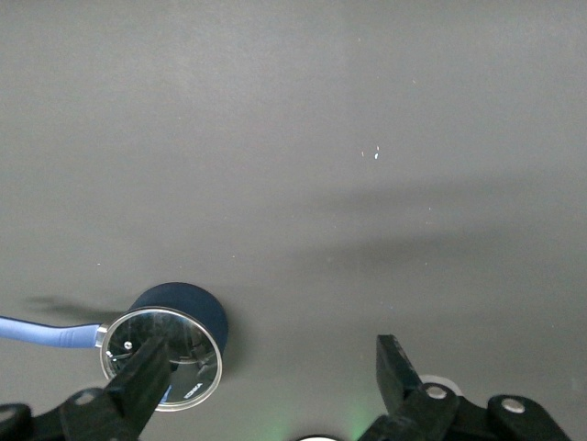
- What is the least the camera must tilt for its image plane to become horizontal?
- 17 deg
